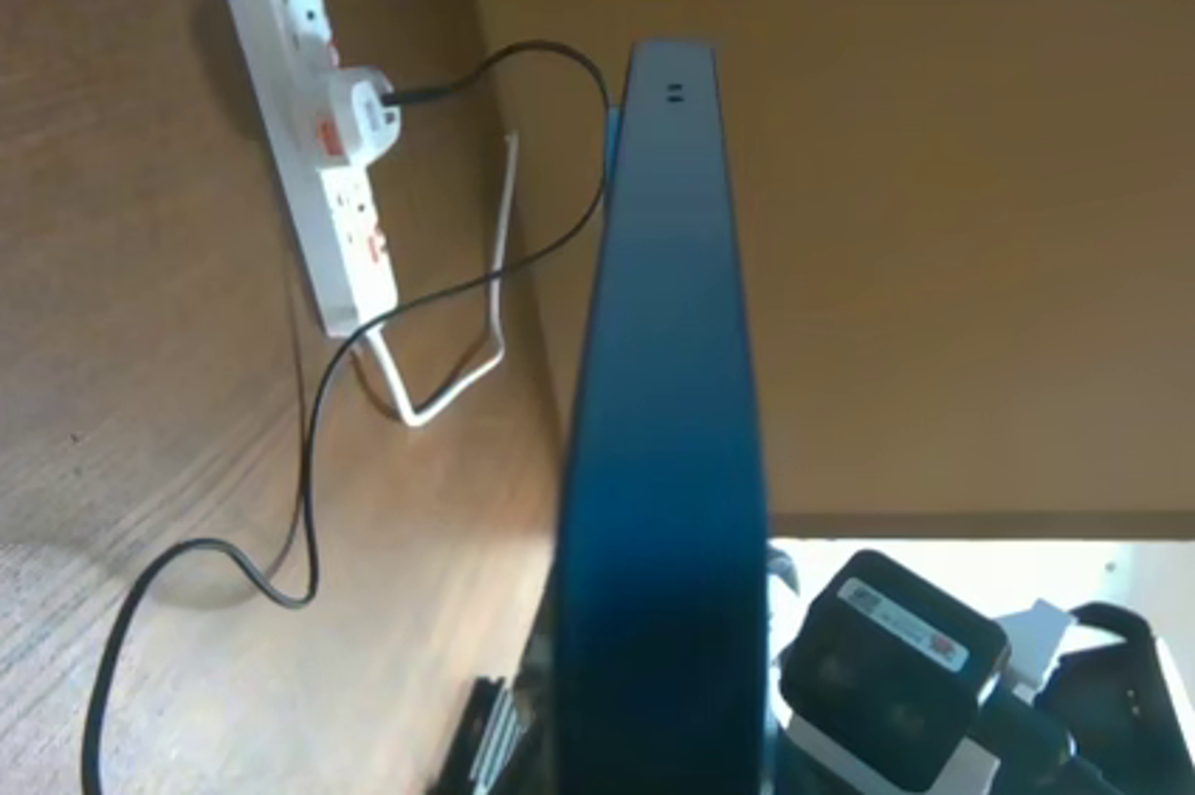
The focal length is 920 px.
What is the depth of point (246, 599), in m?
0.452
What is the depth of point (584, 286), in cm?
94.6
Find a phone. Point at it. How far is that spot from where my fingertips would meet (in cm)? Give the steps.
Where the fingertips would meet: pixel (669, 701), depth: about 9.5 cm
Phone: pixel (663, 432), depth: about 7.8 cm
Ahead = object depth - fingertip depth = 7.8 - 9.5 = -1.7 cm
Right of the fingertips: about 0.0 cm
Down from the fingertips: about -2.9 cm
Distance = sqrt(ahead^2 + right^2 + down^2) = sqrt((-1.7)^2 + 0.0^2 + (-2.9)^2) = 3.4 cm
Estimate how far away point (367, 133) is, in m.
0.485
